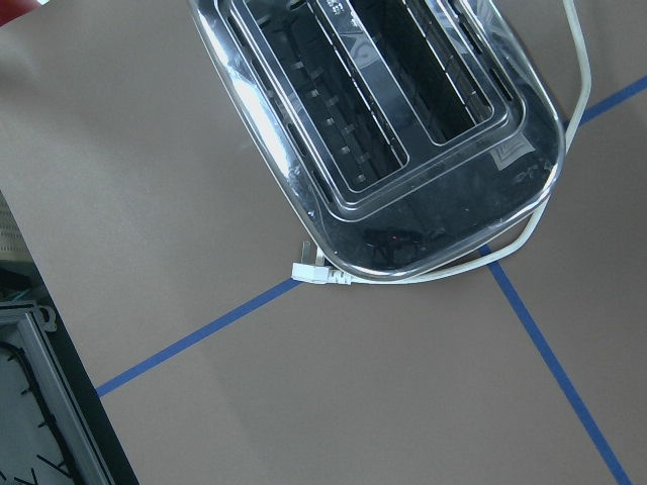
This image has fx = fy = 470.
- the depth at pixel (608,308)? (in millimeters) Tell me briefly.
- Along the camera's viewing axis, pixel (608,308) is 408 millimetres out.
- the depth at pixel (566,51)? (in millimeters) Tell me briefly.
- Along the camera's viewing axis, pixel (566,51) is 428 millimetres out.
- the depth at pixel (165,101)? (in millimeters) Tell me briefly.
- Along the camera's viewing axis, pixel (165,101) is 477 millimetres out.
